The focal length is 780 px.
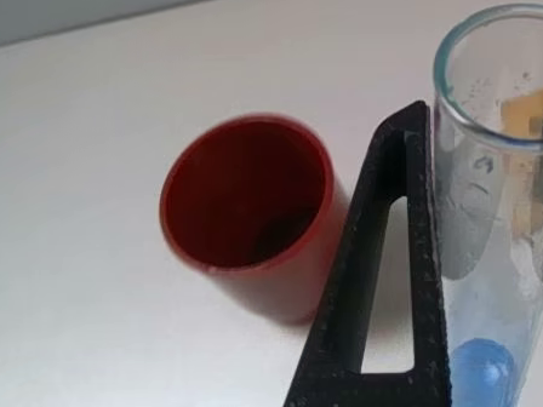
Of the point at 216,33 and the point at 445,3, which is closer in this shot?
the point at 445,3

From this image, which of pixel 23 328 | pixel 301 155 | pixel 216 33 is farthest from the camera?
pixel 216 33

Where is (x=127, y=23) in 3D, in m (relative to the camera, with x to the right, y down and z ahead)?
(-0.098, -0.128, 0.575)

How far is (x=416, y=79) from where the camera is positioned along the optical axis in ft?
1.552

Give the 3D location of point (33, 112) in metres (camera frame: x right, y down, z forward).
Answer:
(-0.156, -0.063, 0.562)

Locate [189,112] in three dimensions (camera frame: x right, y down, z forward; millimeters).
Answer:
(-50, -59, 519)

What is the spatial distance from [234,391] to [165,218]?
0.358 ft

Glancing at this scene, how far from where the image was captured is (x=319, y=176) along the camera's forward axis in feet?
1.305

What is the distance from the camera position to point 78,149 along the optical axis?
53.4 centimetres

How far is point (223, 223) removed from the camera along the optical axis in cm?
41.6

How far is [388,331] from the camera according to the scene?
38.9 centimetres

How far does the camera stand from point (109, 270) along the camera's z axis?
1.584 feet

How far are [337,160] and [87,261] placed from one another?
6.20 inches

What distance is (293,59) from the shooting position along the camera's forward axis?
20.13 inches

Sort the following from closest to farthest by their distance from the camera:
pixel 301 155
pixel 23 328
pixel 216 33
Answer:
pixel 301 155
pixel 23 328
pixel 216 33

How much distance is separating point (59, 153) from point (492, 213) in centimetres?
46.4

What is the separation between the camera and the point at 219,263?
0.406 metres

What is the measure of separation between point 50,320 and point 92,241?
50mm

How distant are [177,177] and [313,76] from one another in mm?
153

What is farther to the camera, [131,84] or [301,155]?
[131,84]

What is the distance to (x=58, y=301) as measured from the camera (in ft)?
1.589

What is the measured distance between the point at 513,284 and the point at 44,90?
1.639 feet
